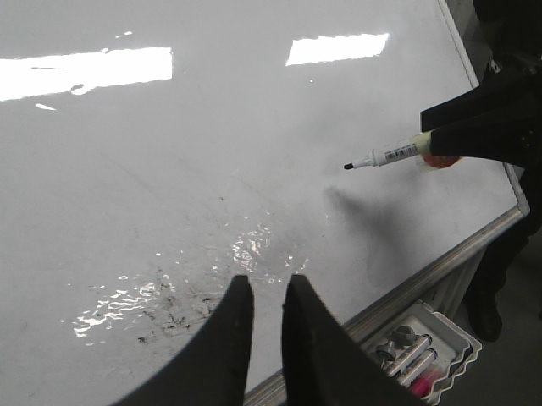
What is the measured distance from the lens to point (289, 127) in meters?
0.350

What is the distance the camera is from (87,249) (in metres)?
0.231

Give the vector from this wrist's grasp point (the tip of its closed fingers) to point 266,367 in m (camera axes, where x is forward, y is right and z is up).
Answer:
(0.164, -0.003, -0.088)

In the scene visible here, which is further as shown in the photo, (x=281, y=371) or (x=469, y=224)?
(x=469, y=224)

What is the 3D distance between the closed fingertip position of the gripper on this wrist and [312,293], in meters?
0.019

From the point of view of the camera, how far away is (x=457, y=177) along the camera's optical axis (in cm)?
49.5

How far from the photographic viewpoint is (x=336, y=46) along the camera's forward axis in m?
0.409

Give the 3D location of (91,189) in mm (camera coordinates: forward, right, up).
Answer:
(239, -103, -2)

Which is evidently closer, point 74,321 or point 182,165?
point 74,321

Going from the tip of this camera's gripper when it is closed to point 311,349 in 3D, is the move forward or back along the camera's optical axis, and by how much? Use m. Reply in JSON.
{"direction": "back", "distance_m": 0.039}

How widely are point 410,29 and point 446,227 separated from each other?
9.41 inches

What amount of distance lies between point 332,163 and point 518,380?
149.9 cm

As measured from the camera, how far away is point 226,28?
1.078 ft

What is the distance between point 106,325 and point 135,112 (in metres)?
0.129

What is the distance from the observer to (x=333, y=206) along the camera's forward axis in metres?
0.359

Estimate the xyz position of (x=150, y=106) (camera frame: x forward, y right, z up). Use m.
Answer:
(0.274, -0.079, 0.052)

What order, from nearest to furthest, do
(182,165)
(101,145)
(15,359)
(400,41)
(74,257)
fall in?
1. (15,359)
2. (74,257)
3. (101,145)
4. (182,165)
5. (400,41)

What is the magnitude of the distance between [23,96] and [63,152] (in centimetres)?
3.5

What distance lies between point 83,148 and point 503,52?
0.329 metres

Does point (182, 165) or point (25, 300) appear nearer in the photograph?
point (25, 300)

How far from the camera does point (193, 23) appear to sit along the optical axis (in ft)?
1.017

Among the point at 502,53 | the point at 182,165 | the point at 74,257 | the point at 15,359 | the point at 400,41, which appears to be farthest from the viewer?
the point at 400,41

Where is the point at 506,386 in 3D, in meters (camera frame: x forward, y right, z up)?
(1.408, 0.784, -0.669)

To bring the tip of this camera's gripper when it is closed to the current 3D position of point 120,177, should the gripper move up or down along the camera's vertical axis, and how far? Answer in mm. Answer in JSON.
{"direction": "up", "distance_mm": 39}

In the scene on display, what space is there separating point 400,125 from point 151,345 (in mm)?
332

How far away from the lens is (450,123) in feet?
1.026

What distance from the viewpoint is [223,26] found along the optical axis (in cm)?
32.6
